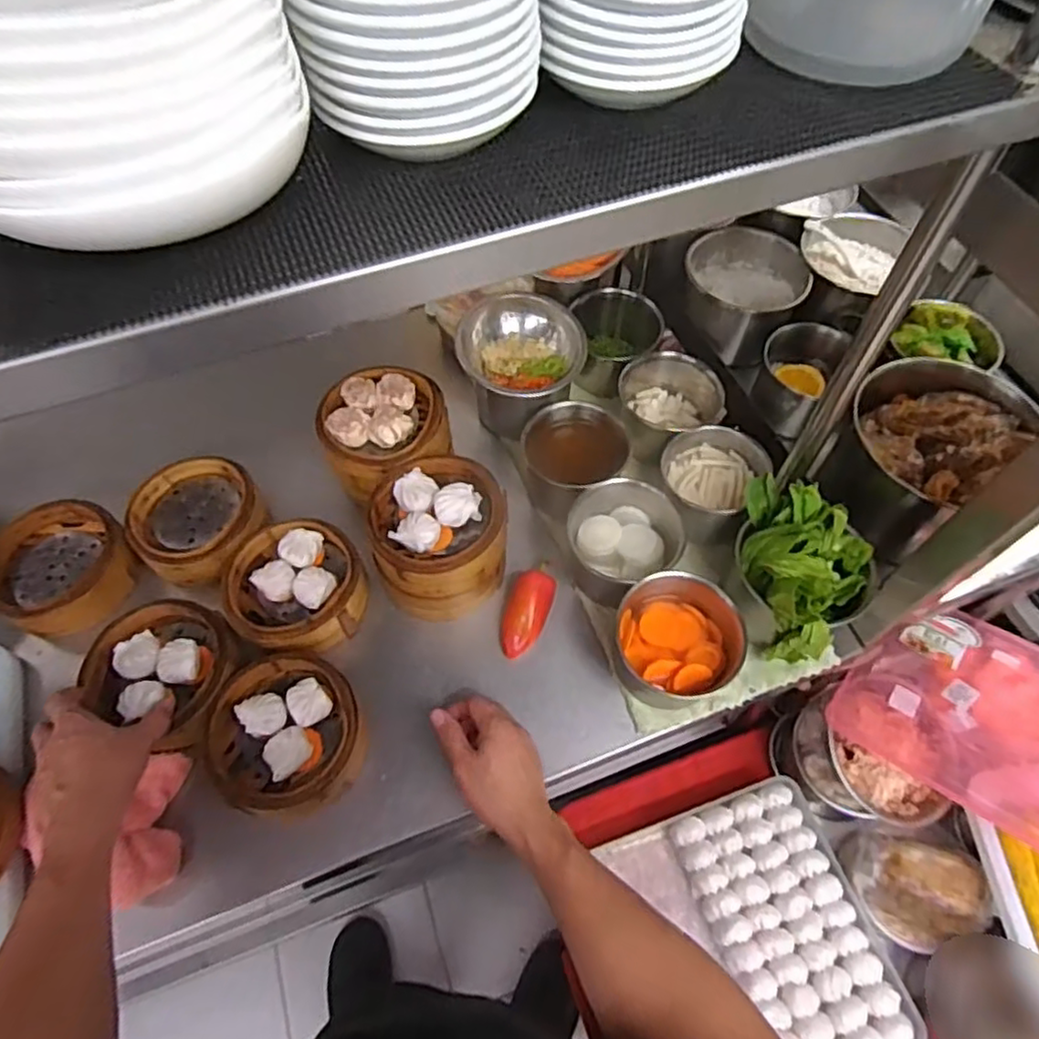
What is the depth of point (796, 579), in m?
0.62
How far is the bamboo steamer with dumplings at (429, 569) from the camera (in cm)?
73.9
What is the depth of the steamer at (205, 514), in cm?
78.1
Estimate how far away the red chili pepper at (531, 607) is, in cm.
74.0
